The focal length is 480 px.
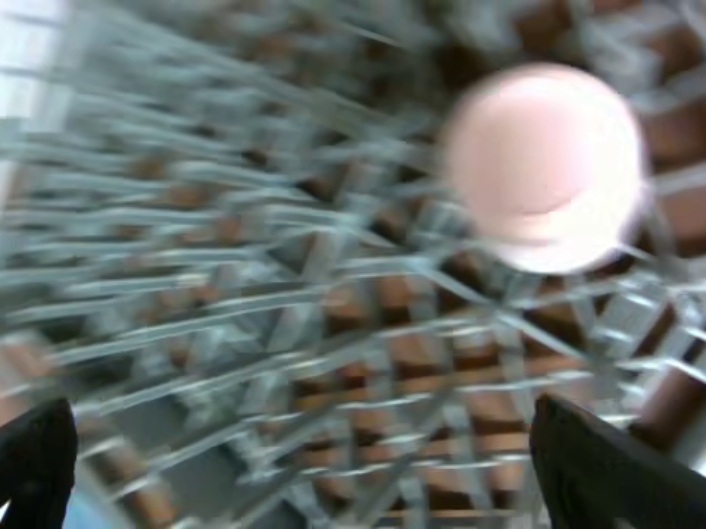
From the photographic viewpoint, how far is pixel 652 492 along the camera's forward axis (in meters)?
0.07

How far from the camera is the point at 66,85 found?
336 mm

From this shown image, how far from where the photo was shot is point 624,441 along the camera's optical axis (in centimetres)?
7.3

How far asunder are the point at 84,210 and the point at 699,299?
423mm

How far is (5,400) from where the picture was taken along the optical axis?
501mm

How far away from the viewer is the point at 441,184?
257 mm

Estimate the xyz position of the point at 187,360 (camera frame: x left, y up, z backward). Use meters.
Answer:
(0.127, -0.074, -0.355)

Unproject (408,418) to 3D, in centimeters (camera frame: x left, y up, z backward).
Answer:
(-3.2, -9.0, -28.4)

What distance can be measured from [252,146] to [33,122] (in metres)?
0.18

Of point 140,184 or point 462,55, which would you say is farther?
point 140,184

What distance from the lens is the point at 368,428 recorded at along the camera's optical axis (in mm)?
302

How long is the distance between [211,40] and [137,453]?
0.945 feet

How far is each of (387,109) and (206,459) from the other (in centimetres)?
26.9

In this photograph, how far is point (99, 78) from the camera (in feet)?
1.12

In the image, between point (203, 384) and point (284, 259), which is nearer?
point (284, 259)

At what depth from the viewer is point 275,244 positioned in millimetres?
313

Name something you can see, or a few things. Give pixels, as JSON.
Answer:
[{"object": "pink cup", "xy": [544, 166]}]
